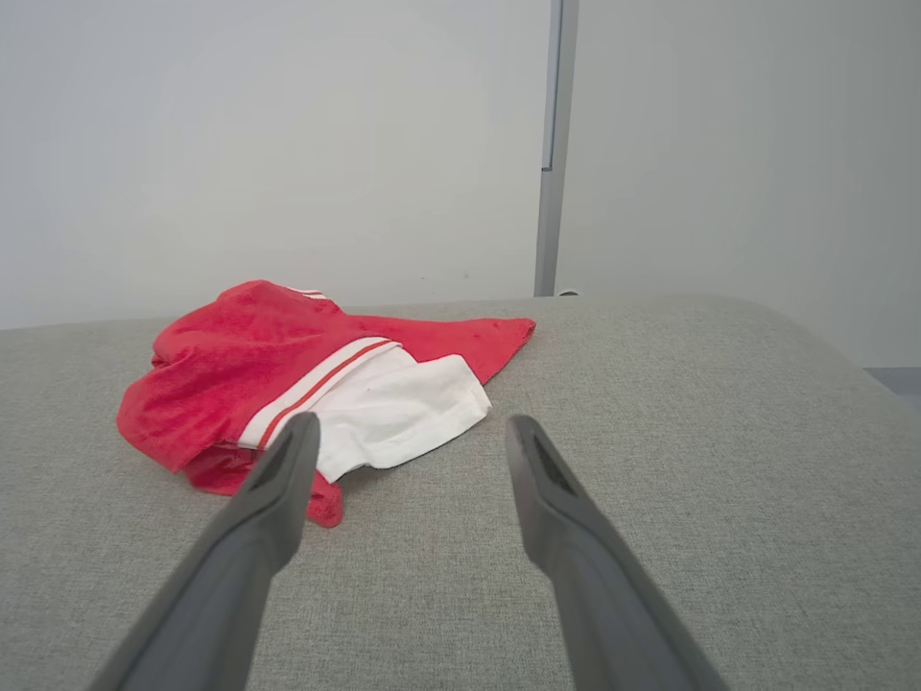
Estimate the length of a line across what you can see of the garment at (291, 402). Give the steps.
True size ≈ 19.3 cm
Edge pixels: (137, 381), (467, 428)
Size in the image = √((467 - 137)² + (428 - 381)²) = 333 px
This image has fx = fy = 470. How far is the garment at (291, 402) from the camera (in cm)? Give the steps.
Distance = focal length · true size / size in the image = 470 · 19.3 / 333 = 27.2 cm
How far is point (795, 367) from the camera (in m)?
0.358
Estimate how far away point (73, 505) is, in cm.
28.2
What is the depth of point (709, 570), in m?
0.220
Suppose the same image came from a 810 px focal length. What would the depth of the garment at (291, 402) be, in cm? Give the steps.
Distance = focal length · true size / size in the image = 810 · 19.3 / 333 = 46.9 cm
